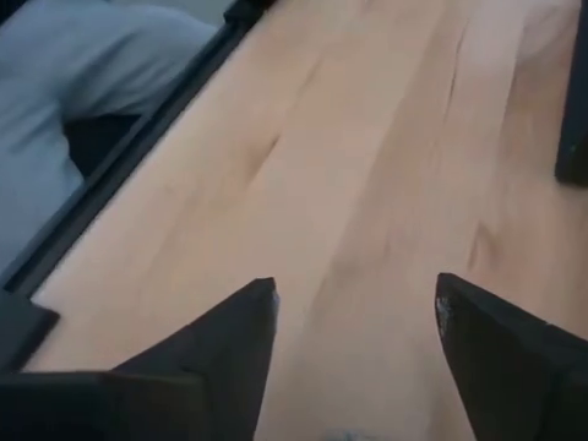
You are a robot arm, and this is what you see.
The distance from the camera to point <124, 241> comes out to 163 mm.
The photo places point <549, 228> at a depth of 137 mm.
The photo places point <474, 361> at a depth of 82 mm.
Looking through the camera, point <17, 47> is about 621 mm away.
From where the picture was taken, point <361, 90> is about 192 mm away.
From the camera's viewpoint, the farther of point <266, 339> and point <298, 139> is point <298, 139>.
